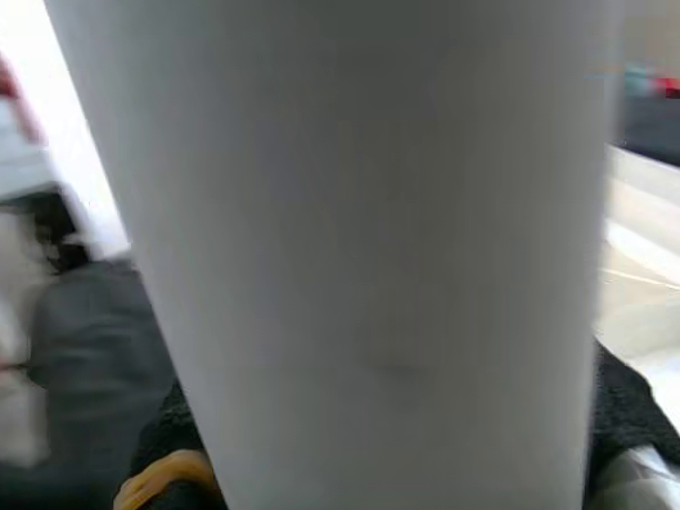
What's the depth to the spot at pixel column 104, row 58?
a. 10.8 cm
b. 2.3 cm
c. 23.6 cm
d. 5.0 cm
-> d. 5.0 cm
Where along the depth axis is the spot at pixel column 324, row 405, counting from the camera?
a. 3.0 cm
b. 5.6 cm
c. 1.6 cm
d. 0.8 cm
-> b. 5.6 cm
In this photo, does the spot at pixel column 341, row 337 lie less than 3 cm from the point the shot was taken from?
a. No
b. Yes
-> a. No
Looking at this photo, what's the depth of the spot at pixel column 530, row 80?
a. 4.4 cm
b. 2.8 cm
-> a. 4.4 cm
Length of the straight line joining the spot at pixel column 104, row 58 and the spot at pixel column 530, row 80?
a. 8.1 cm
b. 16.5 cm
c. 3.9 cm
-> c. 3.9 cm
